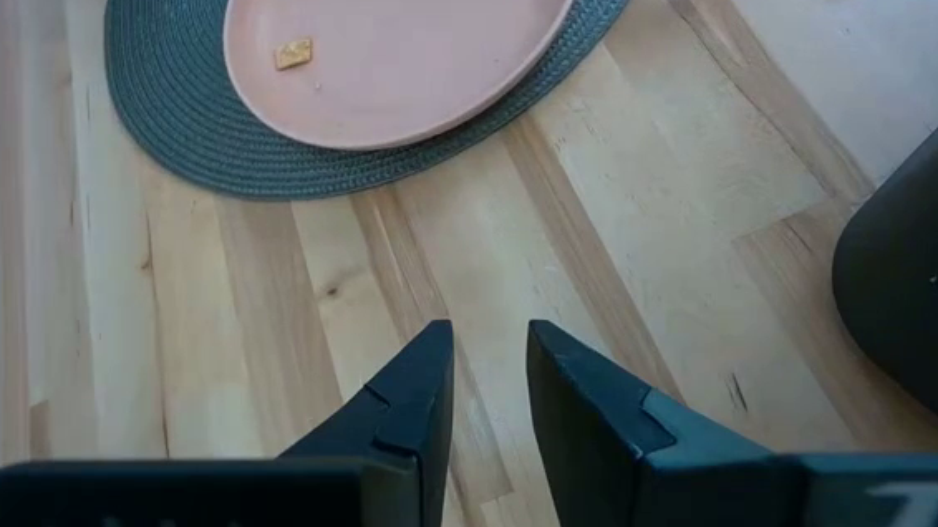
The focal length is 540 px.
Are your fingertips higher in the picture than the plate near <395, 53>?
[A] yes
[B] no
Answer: [B] no
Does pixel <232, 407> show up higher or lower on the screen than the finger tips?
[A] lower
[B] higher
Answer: [A] lower
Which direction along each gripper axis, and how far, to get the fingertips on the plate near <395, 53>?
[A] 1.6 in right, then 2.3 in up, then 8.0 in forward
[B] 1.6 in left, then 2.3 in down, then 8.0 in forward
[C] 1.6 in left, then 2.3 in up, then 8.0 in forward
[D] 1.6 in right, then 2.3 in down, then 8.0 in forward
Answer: [C] 1.6 in left, then 2.3 in up, then 8.0 in forward
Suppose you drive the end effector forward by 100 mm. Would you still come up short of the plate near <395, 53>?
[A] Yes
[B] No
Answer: [A] Yes
